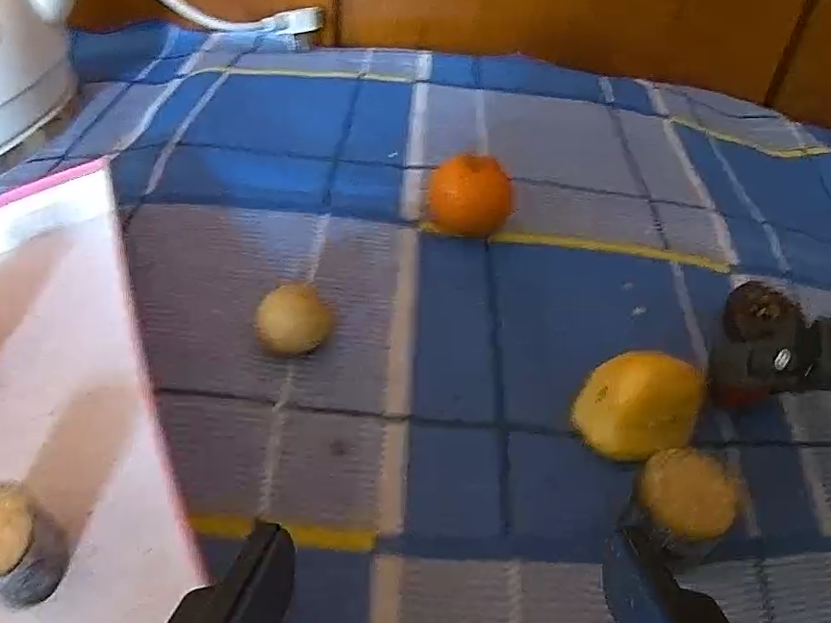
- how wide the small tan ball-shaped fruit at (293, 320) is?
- Around 0.03 metres, I'd say.
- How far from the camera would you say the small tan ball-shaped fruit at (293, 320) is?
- It's about 0.20 metres away.
